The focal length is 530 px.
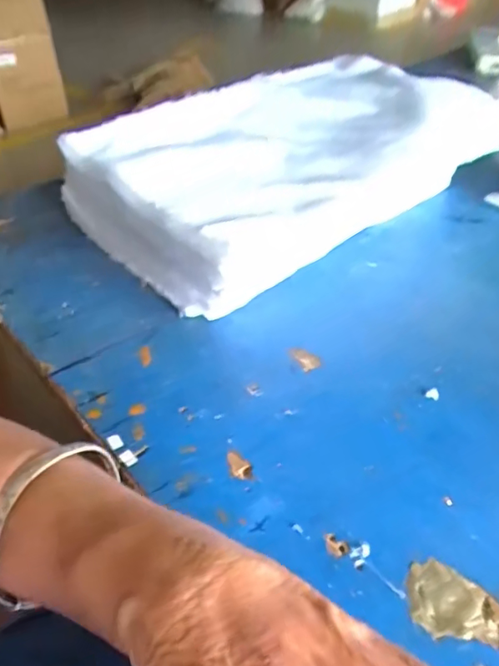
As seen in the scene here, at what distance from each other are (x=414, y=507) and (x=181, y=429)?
0.561 feet

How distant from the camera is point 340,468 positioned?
0.36m

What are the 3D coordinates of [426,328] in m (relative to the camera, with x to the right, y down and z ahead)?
(0.158, -0.004, 0.470)

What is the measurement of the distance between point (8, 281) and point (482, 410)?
1.497ft

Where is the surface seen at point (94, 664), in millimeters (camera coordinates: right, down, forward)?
(-101, 216, 336)

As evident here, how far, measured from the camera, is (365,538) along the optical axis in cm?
32.3

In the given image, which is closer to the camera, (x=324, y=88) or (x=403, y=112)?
(x=403, y=112)

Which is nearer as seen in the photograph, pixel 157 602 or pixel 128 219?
pixel 157 602

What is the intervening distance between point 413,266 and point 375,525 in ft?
0.98

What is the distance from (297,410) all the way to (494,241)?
326 mm

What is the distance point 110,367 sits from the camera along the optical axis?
0.44 m

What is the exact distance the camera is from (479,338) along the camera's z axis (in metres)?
0.46

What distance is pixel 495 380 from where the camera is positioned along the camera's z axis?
424 millimetres

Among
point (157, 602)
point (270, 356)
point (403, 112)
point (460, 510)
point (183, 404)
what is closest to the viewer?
point (157, 602)

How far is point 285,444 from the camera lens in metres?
0.38

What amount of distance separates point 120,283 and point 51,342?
0.10 meters

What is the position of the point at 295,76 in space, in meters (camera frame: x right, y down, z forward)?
(0.054, -0.296, 0.618)

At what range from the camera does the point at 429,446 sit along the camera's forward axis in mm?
380

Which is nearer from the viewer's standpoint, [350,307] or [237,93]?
[350,307]

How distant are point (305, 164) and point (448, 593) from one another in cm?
36.1

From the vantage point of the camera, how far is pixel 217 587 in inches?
5.11

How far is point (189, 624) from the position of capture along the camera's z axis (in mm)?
122

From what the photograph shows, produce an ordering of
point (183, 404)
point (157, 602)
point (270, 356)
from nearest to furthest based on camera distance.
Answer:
point (157, 602) < point (183, 404) < point (270, 356)
